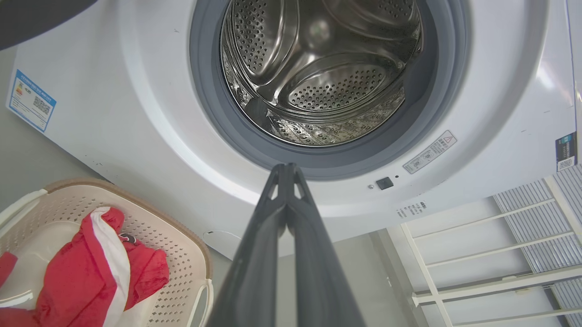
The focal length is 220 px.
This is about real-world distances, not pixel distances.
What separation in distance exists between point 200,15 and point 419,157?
35.7 cm

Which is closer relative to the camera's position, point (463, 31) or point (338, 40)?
point (463, 31)

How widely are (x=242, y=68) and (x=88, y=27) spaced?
43.9cm

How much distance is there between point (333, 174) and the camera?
382 millimetres

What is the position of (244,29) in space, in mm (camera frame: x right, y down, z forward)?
(-126, -359, 620)

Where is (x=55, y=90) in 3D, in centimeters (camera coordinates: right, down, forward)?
(-36.0, -10.5, 32.7)

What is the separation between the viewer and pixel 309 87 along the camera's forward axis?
699mm

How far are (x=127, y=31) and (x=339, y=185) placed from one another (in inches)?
14.95

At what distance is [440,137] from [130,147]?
0.495 metres

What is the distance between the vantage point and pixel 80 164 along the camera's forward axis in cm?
43.8

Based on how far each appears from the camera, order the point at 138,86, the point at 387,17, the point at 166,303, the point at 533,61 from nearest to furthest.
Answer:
1. the point at 533,61
2. the point at 138,86
3. the point at 166,303
4. the point at 387,17

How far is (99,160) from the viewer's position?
1.367 feet

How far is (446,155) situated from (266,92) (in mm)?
536

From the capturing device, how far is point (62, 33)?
0.269m

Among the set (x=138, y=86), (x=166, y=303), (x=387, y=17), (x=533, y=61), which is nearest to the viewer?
(x=533, y=61)

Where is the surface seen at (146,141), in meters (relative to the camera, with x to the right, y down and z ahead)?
(-0.236, -0.027, 0.366)

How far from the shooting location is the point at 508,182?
320mm

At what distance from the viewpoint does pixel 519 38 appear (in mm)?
222

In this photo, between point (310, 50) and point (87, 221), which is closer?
point (87, 221)

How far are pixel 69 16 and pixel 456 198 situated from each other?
545 millimetres

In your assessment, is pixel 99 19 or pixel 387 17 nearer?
pixel 99 19

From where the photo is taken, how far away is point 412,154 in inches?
13.32

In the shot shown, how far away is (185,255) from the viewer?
1.436 feet
